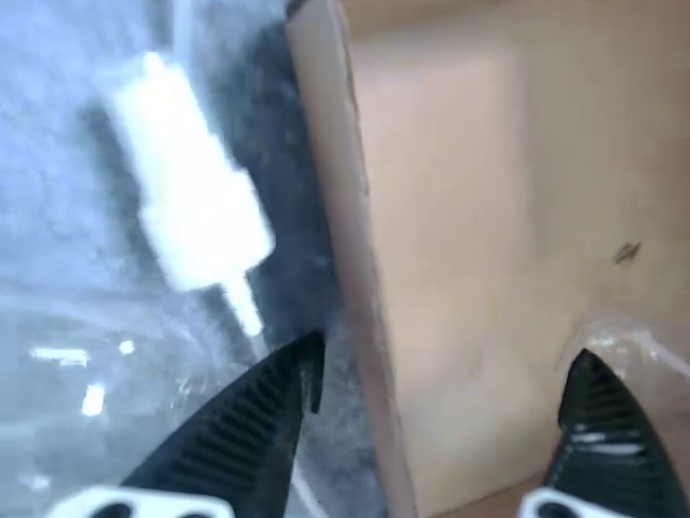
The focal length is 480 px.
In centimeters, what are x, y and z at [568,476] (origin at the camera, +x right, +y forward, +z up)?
(3.4, 7.9, -3.5)

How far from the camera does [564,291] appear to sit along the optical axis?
0.15 meters

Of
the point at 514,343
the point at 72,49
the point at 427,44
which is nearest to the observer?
the point at 72,49

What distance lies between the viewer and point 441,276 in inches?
5.37

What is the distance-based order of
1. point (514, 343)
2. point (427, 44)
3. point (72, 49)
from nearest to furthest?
1. point (72, 49)
2. point (427, 44)
3. point (514, 343)

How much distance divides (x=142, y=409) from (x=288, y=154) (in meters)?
0.07

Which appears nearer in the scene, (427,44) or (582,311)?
(427,44)

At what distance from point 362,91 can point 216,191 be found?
0.04 meters

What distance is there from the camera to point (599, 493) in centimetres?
7.5

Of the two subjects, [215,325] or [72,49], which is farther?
[215,325]

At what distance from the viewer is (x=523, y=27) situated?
0.12m

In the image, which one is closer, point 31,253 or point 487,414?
point 31,253

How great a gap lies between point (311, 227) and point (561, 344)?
0.301 feet

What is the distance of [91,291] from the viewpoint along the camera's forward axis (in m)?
0.11

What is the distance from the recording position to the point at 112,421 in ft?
0.38

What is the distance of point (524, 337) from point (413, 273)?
1.80 inches

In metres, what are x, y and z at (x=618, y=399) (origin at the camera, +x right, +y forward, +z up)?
(0.050, 0.093, -0.027)

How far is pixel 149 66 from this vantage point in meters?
0.10

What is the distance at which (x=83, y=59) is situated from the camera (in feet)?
0.32

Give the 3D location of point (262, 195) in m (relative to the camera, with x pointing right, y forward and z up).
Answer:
(-0.023, 0.117, 0.015)

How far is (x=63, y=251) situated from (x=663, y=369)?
0.19 meters

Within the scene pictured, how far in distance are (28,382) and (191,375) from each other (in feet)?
0.11

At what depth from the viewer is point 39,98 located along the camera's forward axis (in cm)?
9.7
